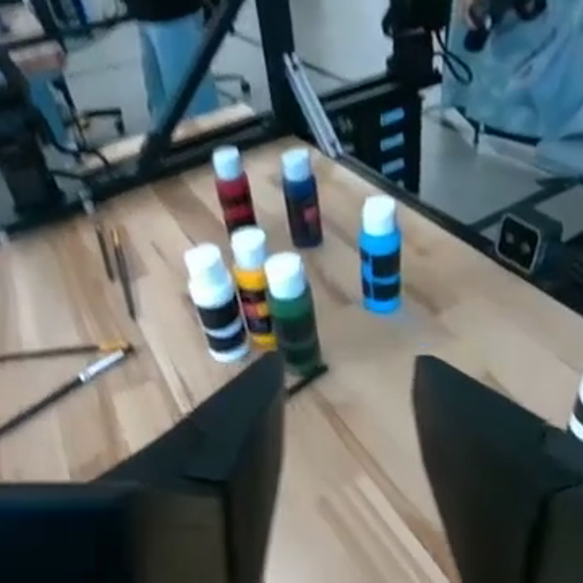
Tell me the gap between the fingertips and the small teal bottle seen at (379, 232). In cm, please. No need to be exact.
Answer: 31cm
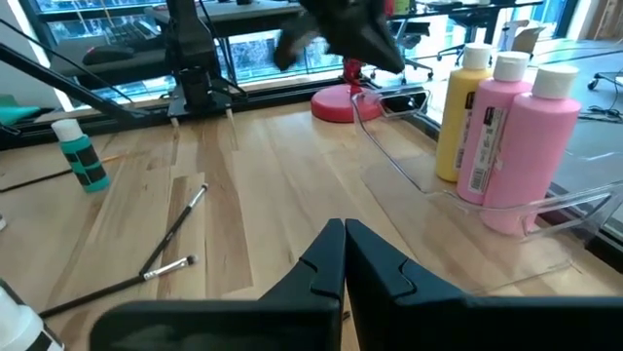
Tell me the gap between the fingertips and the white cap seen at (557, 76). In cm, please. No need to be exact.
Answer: 25cm
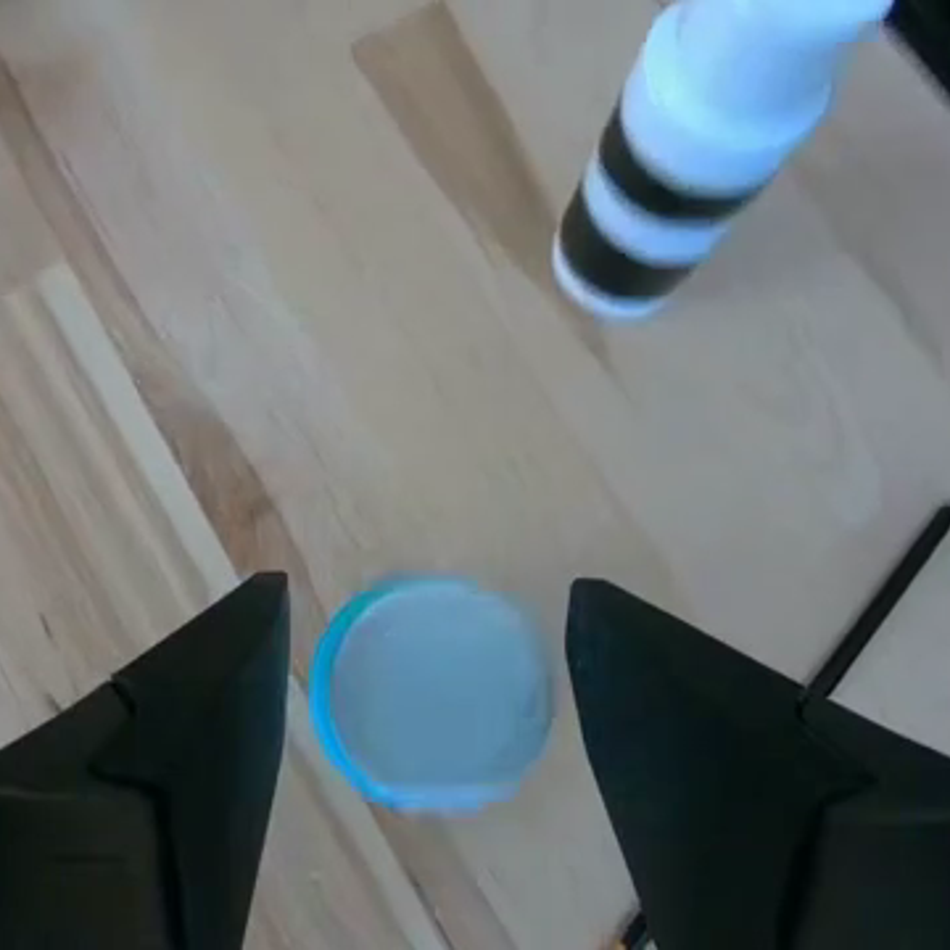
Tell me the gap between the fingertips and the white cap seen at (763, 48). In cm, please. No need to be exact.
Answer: 10cm
